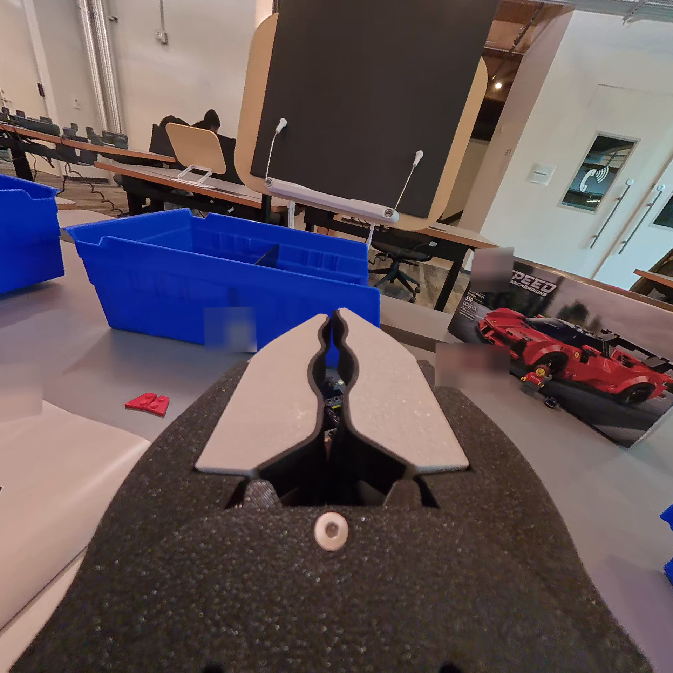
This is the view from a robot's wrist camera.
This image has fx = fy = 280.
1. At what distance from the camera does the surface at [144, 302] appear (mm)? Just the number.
278
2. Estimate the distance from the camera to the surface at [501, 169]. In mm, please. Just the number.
3958
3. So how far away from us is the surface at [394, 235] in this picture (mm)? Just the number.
1578
